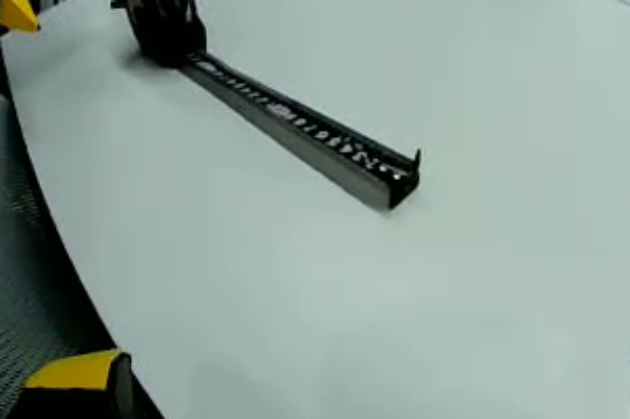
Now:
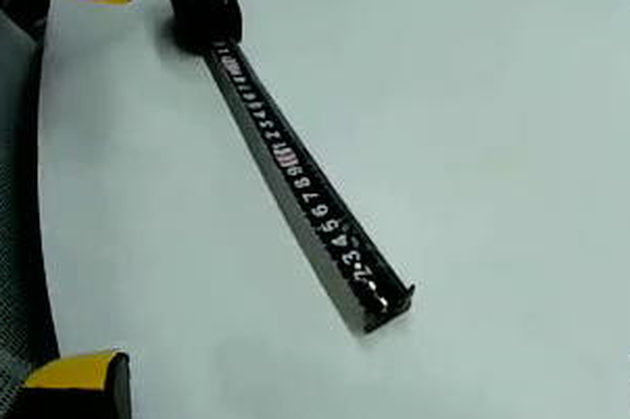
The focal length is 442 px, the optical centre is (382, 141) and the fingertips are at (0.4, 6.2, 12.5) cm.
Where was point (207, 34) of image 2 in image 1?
[178, 49]
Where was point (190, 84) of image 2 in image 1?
[171, 88]
